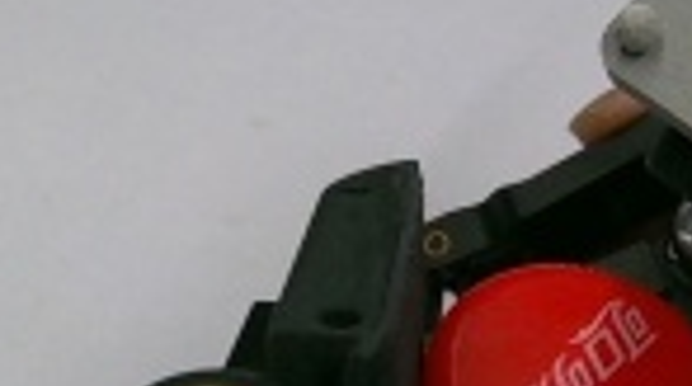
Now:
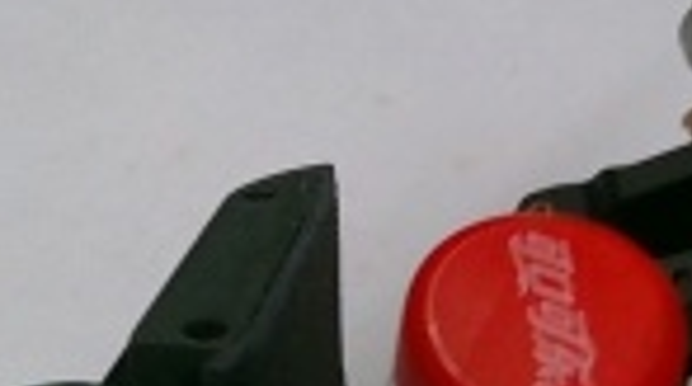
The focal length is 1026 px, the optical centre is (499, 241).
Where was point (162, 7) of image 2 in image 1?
[5, 46]
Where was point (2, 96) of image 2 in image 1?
out of view
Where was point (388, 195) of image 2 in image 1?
[278, 221]
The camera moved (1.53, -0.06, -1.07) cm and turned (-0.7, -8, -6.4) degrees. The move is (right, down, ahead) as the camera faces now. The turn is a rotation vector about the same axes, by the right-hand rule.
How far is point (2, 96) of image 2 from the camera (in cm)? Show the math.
Same point in image 1: out of view, so can't triangulate
Depth ≈ 37.1 cm
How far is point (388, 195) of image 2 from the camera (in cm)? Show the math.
Same point in image 1: (278, 221)
Lens distortion: small
Corrected for the turn = (278, 221) rotated by (0.7, 8, 6.4) degrees = (428, 193)
Parallax in x = 428 - 388 = 40 px
Pixels from centre = 428 - 499 = -71 px
Depth = (focal length · move right - pixels from centre · move ahead) / parallax = (1026 · 1.53 - (-71) · (-1.07)) / 40 = (1569.78 - 75.97) / 40 = 1493.81 / 40 = 37.3 cm
